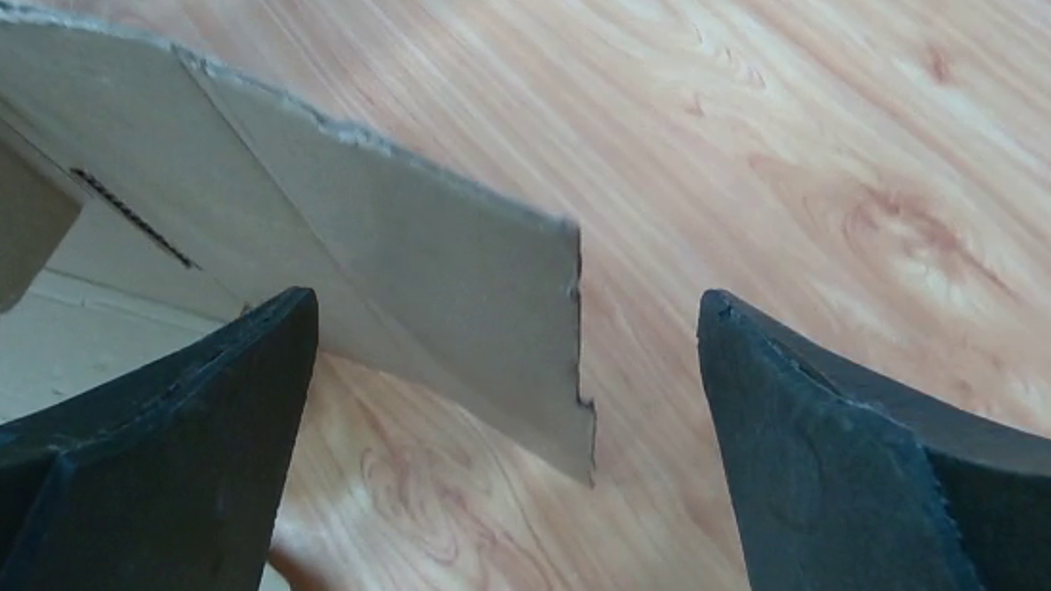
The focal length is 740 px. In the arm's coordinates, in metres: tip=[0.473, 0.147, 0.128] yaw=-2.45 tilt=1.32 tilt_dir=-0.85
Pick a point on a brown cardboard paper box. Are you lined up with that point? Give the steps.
Brown cardboard paper box: pixel (48, 105)
Where the gripper would land if lowered vertically: (479, 304)
Offset right in the image ≈ -0.077 m
Offset up in the image ≈ 0.028 m
Image right, in the arm's axes = (cos(yaw), sin(yaw)) = (cos(-2.45), sin(-2.45)) = (-0.770, -0.638)
Image up, in the arm's axes = (-sin(yaw), cos(yaw)) = (0.638, -0.770)
Move = offset right × image right + offset up × image up = -0.077 × (-0.770, -0.638) + 0.028 × (0.638, -0.770) = (0.077, 0.028) m
Goal = tip + move = (0.473, 0.147) + (0.077, 0.028) = (0.550, 0.175) m
Length of the move = √(0.077² + 0.028²) = 0.082 m
Lined up (within 0.02 m)? 0.082 ≥ 0.02, so no
